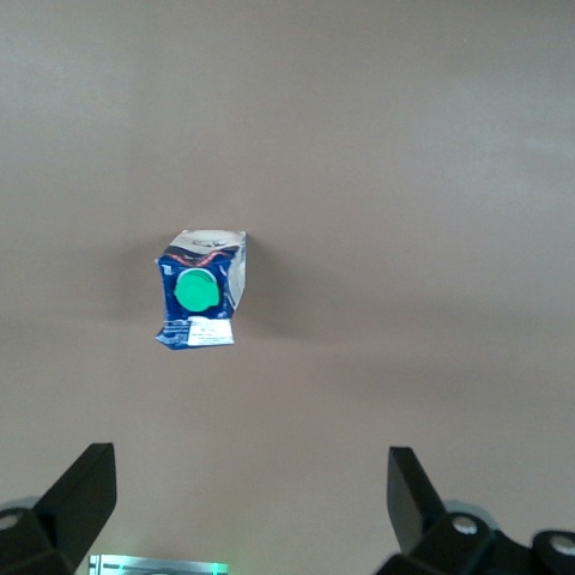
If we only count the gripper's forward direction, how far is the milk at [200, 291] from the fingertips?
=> ~180 millimeters
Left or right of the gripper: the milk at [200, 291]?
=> Left
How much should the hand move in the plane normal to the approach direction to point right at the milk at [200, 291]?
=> Left 50 millimeters, up 38 millimeters
